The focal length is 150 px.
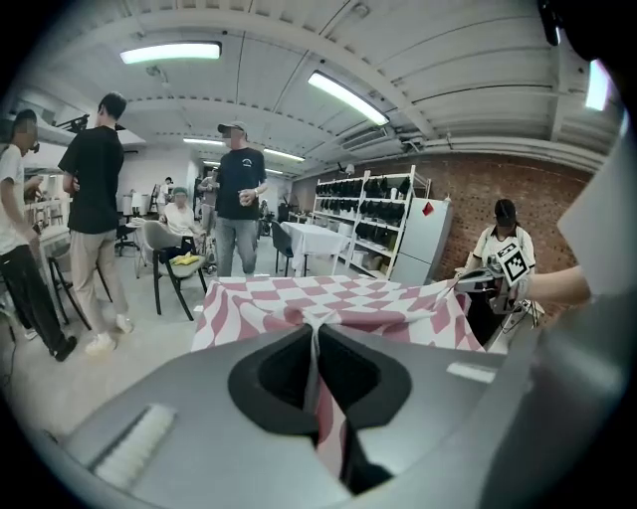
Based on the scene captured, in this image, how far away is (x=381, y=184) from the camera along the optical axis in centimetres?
236.0

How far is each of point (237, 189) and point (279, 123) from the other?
2.783 m

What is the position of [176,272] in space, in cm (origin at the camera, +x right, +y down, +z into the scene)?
(-107.0, 17.4, 92.3)

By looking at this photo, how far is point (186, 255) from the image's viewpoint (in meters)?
1.174

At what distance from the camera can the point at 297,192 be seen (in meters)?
5.729

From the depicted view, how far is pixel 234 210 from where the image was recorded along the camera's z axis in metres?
1.168

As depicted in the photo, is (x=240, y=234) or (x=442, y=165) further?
(x=442, y=165)

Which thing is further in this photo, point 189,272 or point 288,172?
point 288,172

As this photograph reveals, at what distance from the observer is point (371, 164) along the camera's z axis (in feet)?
10.989

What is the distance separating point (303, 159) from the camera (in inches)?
162.41

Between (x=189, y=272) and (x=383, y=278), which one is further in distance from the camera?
(x=383, y=278)

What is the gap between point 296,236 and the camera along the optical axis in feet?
5.662

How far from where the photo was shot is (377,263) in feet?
8.762

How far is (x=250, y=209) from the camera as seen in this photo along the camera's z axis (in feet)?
4.006

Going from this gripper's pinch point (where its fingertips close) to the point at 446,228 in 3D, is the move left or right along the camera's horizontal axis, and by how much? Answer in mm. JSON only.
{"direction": "right", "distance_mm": 1886}

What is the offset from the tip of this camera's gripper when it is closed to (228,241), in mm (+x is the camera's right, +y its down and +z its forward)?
(-773, -140, 1131)

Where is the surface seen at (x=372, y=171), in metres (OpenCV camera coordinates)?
(1.480, -1.989, 3.346)

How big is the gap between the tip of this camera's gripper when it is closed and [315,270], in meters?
2.600

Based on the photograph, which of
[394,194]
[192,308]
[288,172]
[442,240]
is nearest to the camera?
[192,308]

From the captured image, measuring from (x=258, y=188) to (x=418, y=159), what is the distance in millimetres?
3043

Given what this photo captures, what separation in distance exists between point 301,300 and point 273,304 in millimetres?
86

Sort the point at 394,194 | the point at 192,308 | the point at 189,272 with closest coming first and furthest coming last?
the point at 189,272, the point at 192,308, the point at 394,194

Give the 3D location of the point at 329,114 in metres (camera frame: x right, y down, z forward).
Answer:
(0.314, -2.607, 2.268)

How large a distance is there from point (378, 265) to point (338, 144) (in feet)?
9.946

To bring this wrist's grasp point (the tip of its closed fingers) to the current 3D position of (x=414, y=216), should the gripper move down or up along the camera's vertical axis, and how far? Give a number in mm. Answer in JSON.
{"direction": "up", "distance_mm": 563}

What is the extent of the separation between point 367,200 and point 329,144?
6.382 feet

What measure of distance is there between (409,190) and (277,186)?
501.7 centimetres
